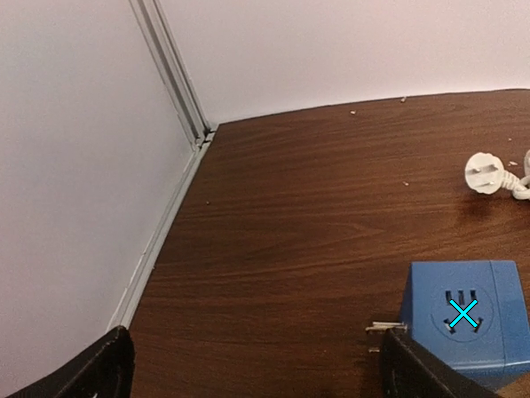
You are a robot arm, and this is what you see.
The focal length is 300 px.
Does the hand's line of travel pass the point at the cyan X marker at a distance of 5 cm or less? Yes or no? no
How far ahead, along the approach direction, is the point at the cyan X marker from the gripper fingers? 0.9 cm
